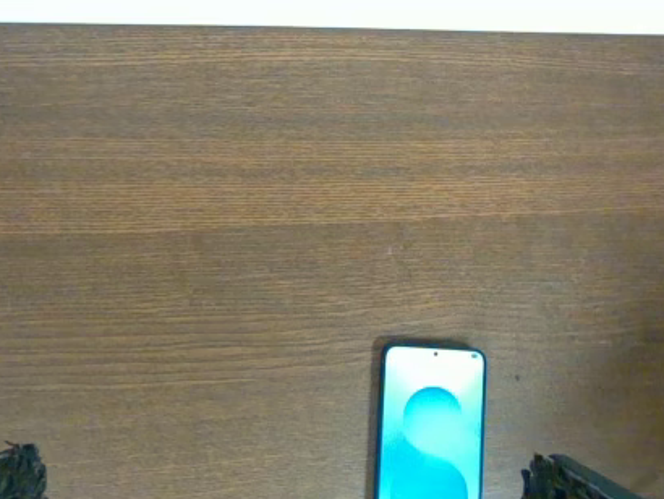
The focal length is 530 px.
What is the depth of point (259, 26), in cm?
38.6
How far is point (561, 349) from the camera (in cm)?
39.7
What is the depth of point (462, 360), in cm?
37.4
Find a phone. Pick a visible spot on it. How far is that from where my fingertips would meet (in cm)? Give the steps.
Where the fingertips would meet: at (288, 478), depth ≈ 9.5 cm
Phone: at (431, 378), depth ≈ 37.1 cm
Ahead = object depth − fingertip depth = 37.1 − 9.5 = 27.6 cm
Right of the fingertips ≈ 9.8 cm
Down from the fingertips ≈ 2.7 cm
Distance = √(ahead² + right² + down²) = √(27.6² + 9.8² + 2.7²) = 29.4 cm
